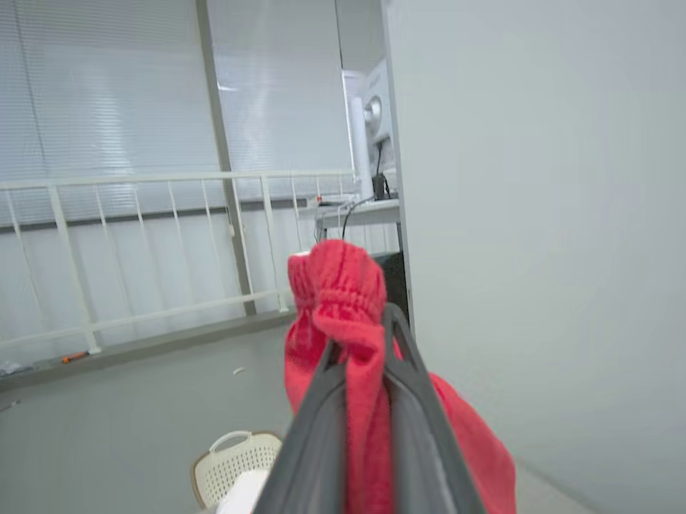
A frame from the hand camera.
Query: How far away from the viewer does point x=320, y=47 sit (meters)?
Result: 2.15
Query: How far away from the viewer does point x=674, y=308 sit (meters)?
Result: 0.45
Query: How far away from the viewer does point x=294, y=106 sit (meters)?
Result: 2.10
